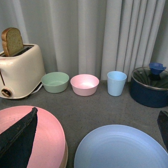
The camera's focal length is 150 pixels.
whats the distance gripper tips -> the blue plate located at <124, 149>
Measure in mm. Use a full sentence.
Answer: The straight-line distance between the gripper tips and the blue plate located at <124, 149> is 327 millimetres.
